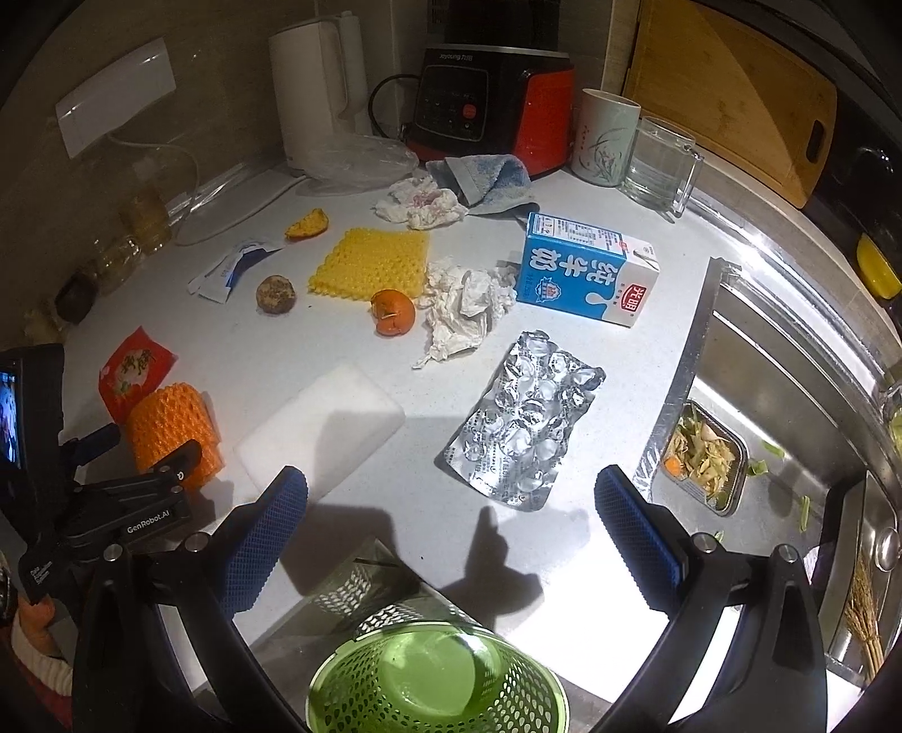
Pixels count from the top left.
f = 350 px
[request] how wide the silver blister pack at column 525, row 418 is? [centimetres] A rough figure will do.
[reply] Looks like 6 cm.
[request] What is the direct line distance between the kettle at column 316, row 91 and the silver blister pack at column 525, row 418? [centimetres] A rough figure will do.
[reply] The distance is about 48 cm.
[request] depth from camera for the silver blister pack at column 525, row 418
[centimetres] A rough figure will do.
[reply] It's roughly 22 cm from the lens.
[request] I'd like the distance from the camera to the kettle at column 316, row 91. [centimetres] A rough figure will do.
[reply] Roughly 33 cm from the viewpoint.
